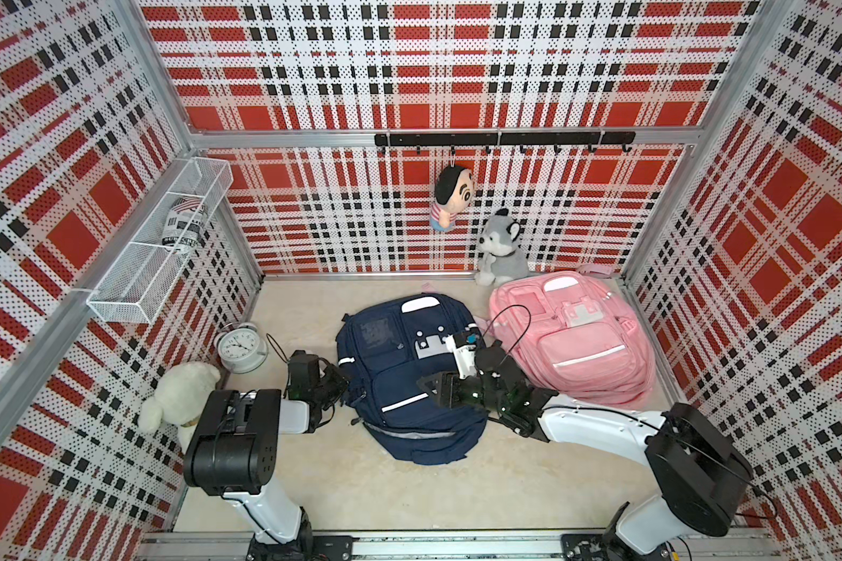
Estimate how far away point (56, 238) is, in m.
0.595
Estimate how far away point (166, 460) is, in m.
0.848
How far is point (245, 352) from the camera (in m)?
1.004
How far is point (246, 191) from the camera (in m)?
1.047
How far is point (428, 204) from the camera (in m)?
1.090
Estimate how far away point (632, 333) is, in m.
1.048
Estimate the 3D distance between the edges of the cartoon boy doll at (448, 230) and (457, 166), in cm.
15.4
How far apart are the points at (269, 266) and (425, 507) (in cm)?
86.8
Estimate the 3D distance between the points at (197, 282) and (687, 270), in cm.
124.1
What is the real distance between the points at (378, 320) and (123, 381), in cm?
56.1
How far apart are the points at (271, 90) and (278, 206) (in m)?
0.312
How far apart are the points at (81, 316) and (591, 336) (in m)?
1.063
